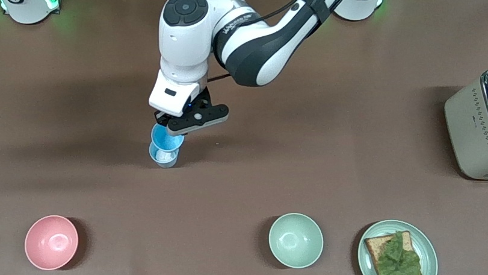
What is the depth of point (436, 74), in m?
1.190
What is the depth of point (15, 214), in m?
1.070
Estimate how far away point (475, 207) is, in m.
1.052
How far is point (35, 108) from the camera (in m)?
1.181
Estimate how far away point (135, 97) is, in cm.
118.1
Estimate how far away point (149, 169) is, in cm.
110.2
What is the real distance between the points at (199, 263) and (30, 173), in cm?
52.8
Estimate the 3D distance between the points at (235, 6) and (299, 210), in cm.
61.1
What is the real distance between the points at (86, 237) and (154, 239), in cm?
18.0
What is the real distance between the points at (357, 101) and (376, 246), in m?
0.419
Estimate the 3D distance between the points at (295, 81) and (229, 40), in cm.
61.8
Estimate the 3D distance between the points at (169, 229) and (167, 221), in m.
0.021
